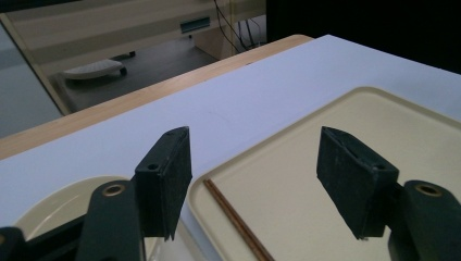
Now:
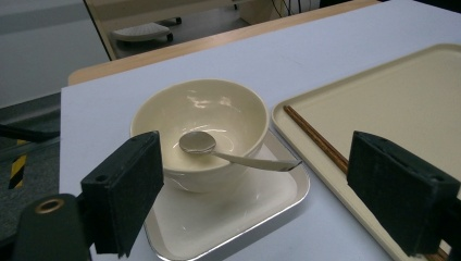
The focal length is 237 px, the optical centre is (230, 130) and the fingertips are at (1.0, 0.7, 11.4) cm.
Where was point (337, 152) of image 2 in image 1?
[254, 238]
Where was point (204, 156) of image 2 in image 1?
out of view
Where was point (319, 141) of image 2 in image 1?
[236, 225]
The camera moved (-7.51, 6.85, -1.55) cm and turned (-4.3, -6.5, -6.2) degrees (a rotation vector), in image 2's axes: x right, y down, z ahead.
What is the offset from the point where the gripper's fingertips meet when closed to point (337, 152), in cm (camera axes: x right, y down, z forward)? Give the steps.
In image 1: (254, 238)
Lens distortion: small
Corrected for the turn = (254, 238) rotated by (4.3, 6.5, 6.2) degrees = (270, 222)
Shift in y = 222 - 152 = 70 px
Pixels from centre = 222 - 130 = 92 px
Depth = (focal length * move down - pixels from centre * move ahead) / shift = (237 * 6.85 - 92 * (-1.55)) / 70 = (1623.45 - (-142.6)) / 70 = 1766.05 / 70 = 25.2 cm
Right of the camera = (x - centre x) * depth / focal length = (337 - 230) * 25.2 / 237 = 11.4 cm
Down from the camera = (y - centre y) * depth / focal length = (152 - 130) * 25.2 / 237 = 2.3 cm
From the fingertips = (right, down, depth) - fingertips = (11.4, 2.3, 25.2) - (1.0, 0.7, 11.4) = (10.4, 1.6, 13.8) cm
Would closing now pinch that exact spot? no
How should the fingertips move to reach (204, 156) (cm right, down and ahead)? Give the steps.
In image 1: out of view, so can't triangulate
Depth: about 24.4 cm
Right of the camera = (x - centre x) * depth / focal length = (204 - 230) * 24.4 / 237 = -2.7 cm
Down from the camera = (y - centre y) * depth / focal length = (156 - 130) * 24.4 / 237 = 2.7 cm
From the fingertips = (right, down, depth) - fingertips = (-2.7, 2.7, 24.4) - (1.0, 0.7, 11.4) = (-3.7, 2.0, 13.0) cm
Would closing now pinch that exact spot? no
